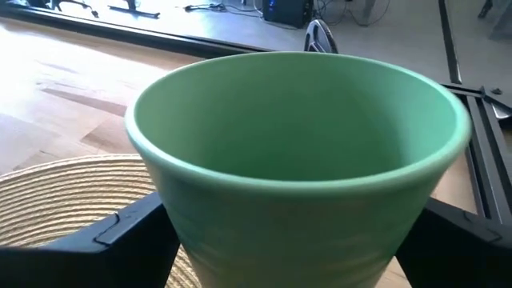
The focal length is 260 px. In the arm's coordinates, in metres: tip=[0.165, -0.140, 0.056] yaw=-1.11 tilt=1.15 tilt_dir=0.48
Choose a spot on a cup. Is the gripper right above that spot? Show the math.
Cup: pixel (296, 160)
Where the gripper would land: (283, 265)
Error right in the image ≈ 0.006 m
Error up in the image ≈ 0.019 m
Image right, in the arm's axes = (cos(yaw), sin(yaw)) = (cos(-1.11), sin(-1.11)) = (0.445, -0.896)
Image up, in the arm's axes = (-sin(yaw), cos(yaw)) = (0.896, 0.445)
Move = error right × image right + error up × image up = 0.006 × (0.445, -0.896) + 0.019 × (0.896, 0.445) = (0.020, 0.003) m
Target = tip + move = (0.165, -0.140) + (0.020, 0.003) = (0.185, -0.137) m
Length of the move = √(0.020² + 0.003²) = 0.02022 m
Lined up (within 0.02 m)? 0.02022 ≥ 0.02, so no
